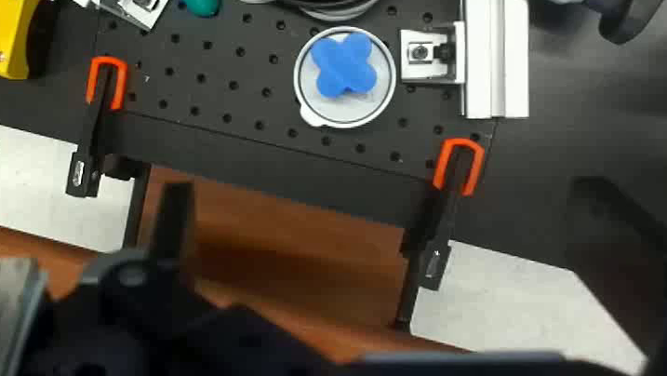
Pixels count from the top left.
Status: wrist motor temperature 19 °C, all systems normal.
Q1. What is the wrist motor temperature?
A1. The wrist motor temperature is 19 °C.

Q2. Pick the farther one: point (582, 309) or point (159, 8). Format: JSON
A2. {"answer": "point (582, 309)"}

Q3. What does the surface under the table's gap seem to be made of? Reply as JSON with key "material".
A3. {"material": "wood"}

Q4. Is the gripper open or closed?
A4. Hard to tell; it looks open

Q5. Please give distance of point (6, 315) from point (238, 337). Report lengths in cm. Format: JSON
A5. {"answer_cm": 3.6}

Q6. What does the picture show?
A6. A black perforated board held by two orange-tipped clamps, with a blue four-lobed object on a round grey-white dish, metal fixtures and a yellow item nearby, and blurry dark gripper parts in the foreground.

